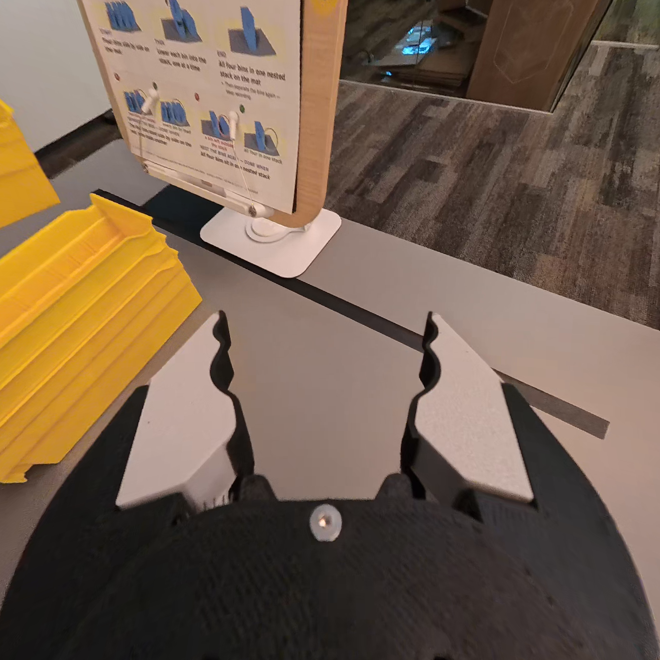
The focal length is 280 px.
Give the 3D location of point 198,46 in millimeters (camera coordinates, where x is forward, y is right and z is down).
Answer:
(262, -125, -268)

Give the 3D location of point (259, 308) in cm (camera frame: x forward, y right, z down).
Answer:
(42.4, -10.9, -3.3)

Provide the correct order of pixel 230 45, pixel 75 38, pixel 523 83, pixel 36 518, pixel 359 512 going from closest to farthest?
pixel 359 512 → pixel 230 45 → pixel 36 518 → pixel 523 83 → pixel 75 38

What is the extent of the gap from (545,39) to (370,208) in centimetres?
146.7

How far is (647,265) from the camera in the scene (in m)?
1.238

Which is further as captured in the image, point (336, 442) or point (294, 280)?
point (294, 280)

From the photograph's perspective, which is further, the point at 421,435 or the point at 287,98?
the point at 287,98

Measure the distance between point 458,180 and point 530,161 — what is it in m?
0.466

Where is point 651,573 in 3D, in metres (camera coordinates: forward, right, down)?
(0.254, 0.294, 0.223)

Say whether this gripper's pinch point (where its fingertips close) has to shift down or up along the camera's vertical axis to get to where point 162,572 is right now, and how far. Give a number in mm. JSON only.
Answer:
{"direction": "down", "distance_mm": 52}

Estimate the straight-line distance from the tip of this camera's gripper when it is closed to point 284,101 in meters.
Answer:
0.220

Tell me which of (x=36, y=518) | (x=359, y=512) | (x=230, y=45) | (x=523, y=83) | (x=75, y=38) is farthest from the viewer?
(x=75, y=38)

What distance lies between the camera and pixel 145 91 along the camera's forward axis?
1.068 ft

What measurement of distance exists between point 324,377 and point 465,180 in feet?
5.763

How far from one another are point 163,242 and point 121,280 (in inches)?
2.54

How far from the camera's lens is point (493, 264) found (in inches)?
51.64

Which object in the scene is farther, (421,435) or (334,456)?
(334,456)

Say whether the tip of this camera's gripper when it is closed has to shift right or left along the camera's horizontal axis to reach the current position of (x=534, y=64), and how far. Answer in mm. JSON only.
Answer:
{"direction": "right", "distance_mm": 1283}

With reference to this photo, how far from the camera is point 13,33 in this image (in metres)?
1.789

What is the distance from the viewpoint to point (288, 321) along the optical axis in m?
0.409

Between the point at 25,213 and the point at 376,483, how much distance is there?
0.482 meters

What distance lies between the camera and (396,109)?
2.072 m

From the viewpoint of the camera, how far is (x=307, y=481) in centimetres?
30.8

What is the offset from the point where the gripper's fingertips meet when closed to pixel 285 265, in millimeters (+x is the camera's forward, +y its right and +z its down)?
(303, -71, -93)

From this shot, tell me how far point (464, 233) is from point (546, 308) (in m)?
1.200

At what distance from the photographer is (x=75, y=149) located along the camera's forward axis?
2143 mm

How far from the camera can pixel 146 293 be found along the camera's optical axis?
33.5 centimetres
